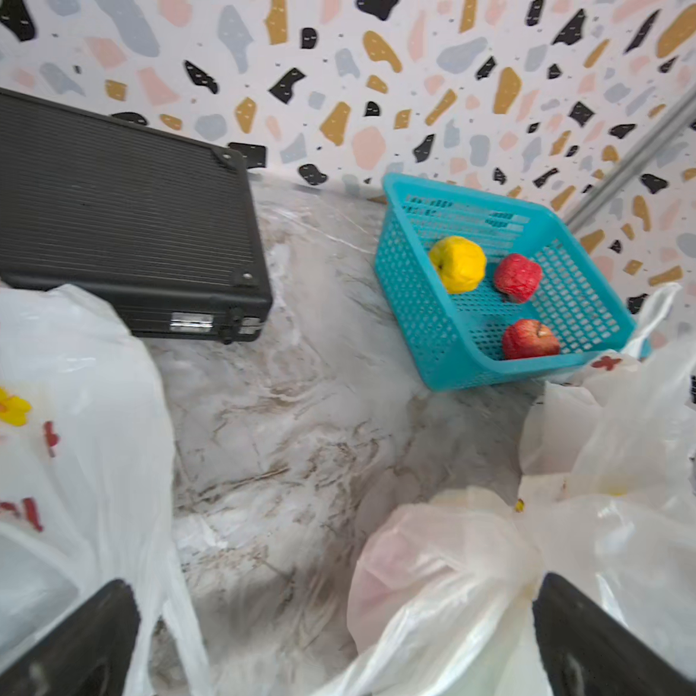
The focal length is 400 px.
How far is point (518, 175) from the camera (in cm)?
68.6
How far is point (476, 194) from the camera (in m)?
0.53
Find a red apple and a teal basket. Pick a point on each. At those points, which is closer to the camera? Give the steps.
Red apple: pixel (530, 339), depth ≈ 50.4 cm
Teal basket: pixel (455, 327), depth ≈ 36.7 cm
Comparison: 36.7 < 50.4
Answer: teal basket
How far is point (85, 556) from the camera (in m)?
0.21
